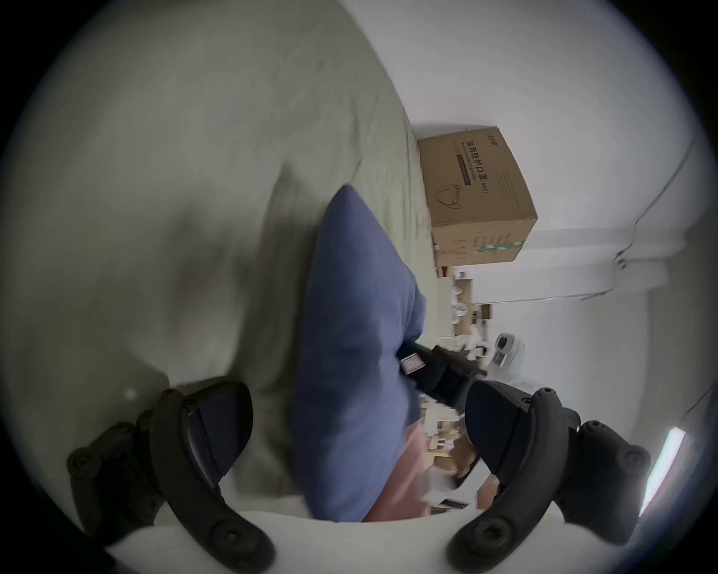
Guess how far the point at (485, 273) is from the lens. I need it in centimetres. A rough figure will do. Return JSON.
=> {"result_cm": 255}
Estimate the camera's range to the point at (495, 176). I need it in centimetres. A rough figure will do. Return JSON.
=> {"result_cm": 77}
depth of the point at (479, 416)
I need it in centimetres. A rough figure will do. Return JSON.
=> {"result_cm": 7}
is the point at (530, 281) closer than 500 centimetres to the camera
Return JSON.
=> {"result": true}
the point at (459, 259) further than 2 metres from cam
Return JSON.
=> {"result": false}
